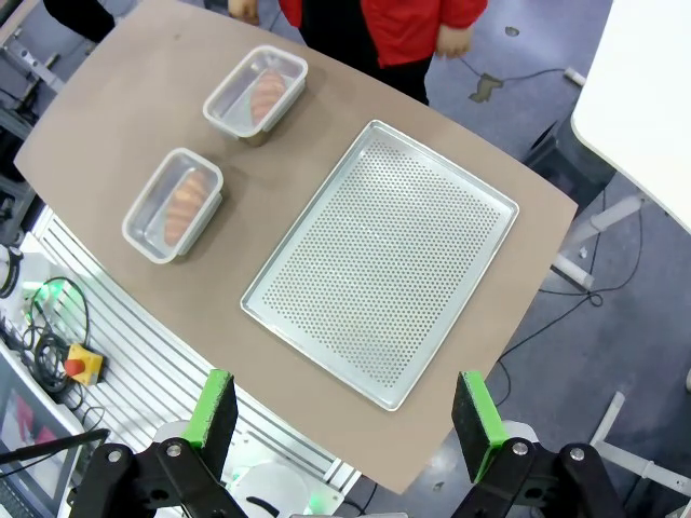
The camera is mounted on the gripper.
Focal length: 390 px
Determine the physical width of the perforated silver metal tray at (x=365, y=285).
30.6cm
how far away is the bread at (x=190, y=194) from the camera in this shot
63.3cm
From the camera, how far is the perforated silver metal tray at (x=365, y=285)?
62.7cm
